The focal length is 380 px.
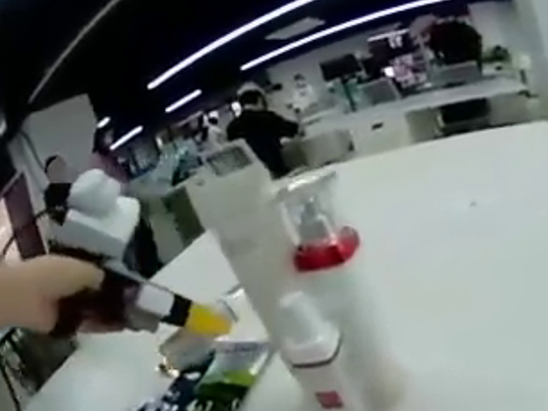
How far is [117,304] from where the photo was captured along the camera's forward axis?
302 mm

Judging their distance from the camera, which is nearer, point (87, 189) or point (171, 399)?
point (87, 189)

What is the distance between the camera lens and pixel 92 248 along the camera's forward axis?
0.993 feet

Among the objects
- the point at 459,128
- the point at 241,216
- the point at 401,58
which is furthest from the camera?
the point at 401,58

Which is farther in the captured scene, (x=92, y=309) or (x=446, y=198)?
(x=446, y=198)

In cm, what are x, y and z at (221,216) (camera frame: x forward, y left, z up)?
(24.8, 3.4, -0.6)

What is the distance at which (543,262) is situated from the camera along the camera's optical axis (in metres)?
0.298

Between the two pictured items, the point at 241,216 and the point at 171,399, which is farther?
the point at 171,399

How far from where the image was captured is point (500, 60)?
14.117 ft

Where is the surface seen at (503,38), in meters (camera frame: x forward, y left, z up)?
(4.358, -3.074, 2.635)

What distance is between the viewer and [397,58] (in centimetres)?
437.1

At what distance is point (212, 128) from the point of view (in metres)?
5.129

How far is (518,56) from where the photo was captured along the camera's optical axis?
4.299 meters

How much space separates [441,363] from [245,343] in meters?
0.223

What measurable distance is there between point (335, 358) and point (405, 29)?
517.5cm

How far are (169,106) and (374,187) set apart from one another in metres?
4.937

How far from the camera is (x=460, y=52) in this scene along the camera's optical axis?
3566 millimetres

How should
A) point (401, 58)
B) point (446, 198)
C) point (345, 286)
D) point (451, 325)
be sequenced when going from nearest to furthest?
point (345, 286), point (451, 325), point (446, 198), point (401, 58)

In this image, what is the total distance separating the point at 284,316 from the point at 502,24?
5857 mm

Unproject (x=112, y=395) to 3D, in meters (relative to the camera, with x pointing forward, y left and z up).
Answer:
(0.418, 0.226, -0.230)

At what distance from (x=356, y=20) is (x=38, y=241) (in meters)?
5.046

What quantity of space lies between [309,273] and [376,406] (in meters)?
0.113

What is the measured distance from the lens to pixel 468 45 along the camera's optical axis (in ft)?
11.555
